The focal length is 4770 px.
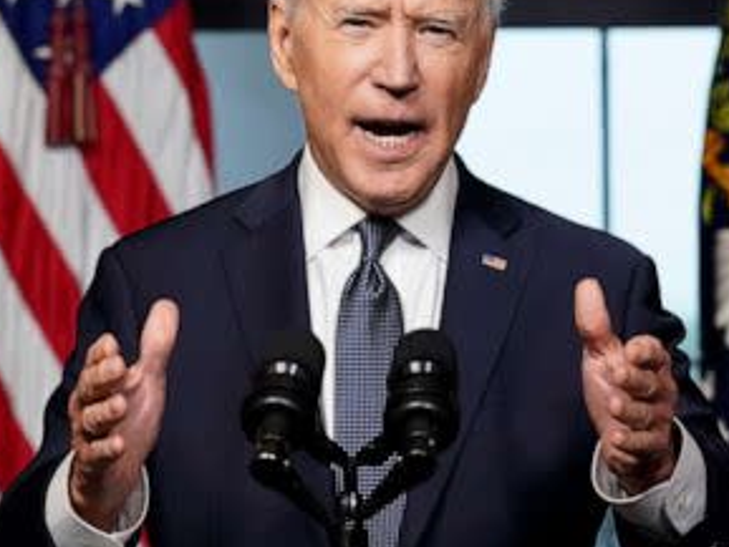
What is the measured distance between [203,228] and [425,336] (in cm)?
137

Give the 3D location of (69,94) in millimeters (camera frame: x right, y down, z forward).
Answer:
(-659, -400, 10655)

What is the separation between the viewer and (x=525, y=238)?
17.7ft

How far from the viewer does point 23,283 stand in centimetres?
1064

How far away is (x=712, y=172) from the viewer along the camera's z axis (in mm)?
10814

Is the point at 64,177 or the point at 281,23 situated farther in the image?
the point at 64,177

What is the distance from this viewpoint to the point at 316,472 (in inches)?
195

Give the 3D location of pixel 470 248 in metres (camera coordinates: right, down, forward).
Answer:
(0.12, -0.03, 5.31)

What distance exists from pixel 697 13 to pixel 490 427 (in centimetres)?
696

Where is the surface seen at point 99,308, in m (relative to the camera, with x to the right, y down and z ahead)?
(-0.30, 0.04, 5.41)

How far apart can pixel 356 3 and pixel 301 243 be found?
1.05 ft

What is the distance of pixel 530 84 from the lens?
1206cm

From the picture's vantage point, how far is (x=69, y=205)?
35.1 feet

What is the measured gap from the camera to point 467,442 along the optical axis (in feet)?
16.5

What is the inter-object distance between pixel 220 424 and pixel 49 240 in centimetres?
561

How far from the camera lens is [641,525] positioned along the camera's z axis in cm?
470

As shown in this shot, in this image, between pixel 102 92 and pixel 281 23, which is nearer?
pixel 281 23

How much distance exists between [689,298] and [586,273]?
6351 millimetres

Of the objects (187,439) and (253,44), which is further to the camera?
(253,44)

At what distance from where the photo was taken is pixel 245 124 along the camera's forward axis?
11878mm

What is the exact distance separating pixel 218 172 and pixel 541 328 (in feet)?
21.4
